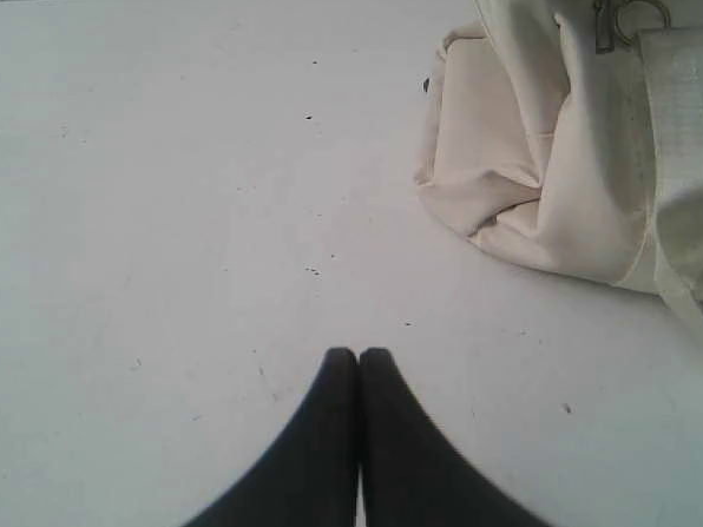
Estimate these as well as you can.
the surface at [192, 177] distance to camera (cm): 39.1
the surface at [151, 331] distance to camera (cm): 29.7
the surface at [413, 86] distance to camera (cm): 45.7
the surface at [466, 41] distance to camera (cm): 31.6
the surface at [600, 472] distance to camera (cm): 23.5
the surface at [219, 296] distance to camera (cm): 31.2
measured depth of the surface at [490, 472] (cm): 23.7
